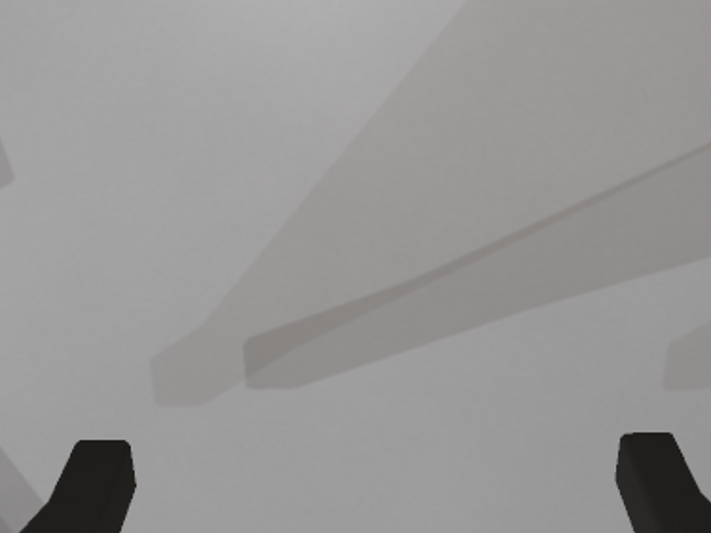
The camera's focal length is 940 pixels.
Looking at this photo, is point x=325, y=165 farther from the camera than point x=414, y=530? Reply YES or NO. NO
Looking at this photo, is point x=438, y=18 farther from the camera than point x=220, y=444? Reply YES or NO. NO
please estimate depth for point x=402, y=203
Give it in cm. 10.7 cm
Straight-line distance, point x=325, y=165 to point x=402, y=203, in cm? 1.0 cm
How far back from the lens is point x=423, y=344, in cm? 11.5 cm
